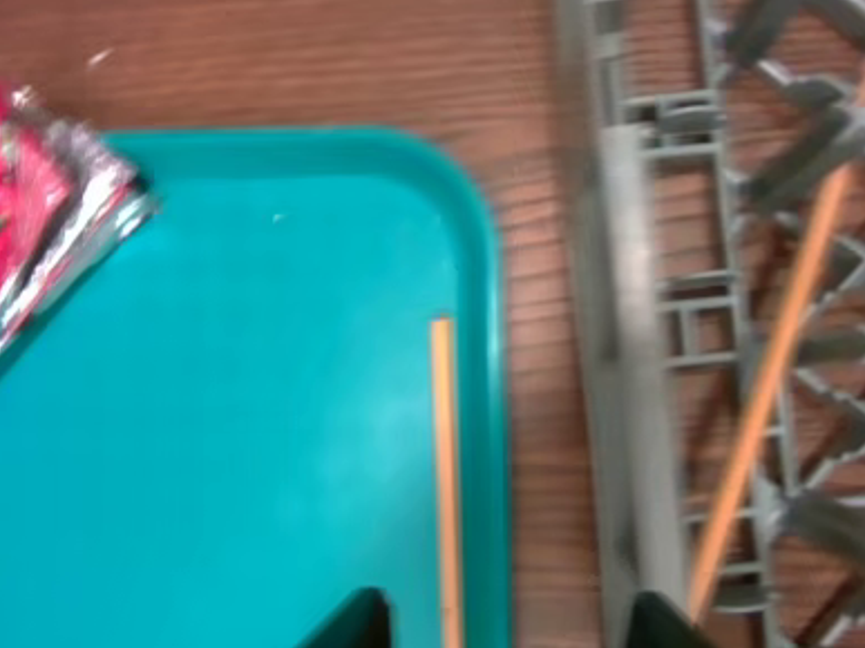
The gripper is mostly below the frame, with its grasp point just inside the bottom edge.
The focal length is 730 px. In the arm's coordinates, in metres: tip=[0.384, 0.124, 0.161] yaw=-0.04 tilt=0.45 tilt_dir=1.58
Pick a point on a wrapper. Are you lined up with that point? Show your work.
Wrapper: pixel (36, 206)
Going straight down, the gripper lands at: (517, 470)
Gap right in the image ≈ -0.164 m
Gap up in the image ≈ 0.091 m
Image right, in the arm's axes = (cos(yaw), sin(yaw)) = (cos(-0.04), sin(-0.04)) = (0.999, -0.040)
Image up, in the arm's axes = (-sin(yaw), cos(yaw)) = (0.040, 0.999)
Move = gap right * image right + gap up * image up = -0.164 * (0.999, -0.040) + 0.091 * (0.040, 0.999) = (-0.160, 0.097) m
Target = tip + move = (0.384, 0.124) + (-0.160, 0.097) = (0.224, 0.221) m
Distance to move = sqrt((-0.160)^2 + 0.097^2) = 0.187 m
Lined up (within 0.02 m)? 0.187 >= 0.02, so no
